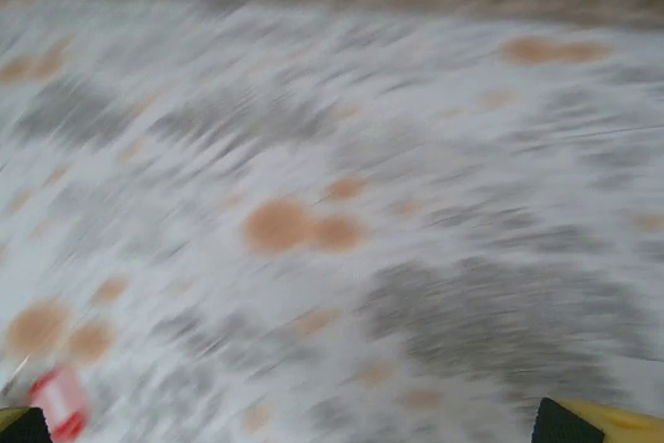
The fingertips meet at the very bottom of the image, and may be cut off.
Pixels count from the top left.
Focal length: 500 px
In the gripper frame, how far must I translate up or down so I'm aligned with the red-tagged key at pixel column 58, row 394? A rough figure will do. 135 mm down
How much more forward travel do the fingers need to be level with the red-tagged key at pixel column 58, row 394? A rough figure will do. 156 mm
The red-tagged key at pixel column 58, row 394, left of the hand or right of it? Left
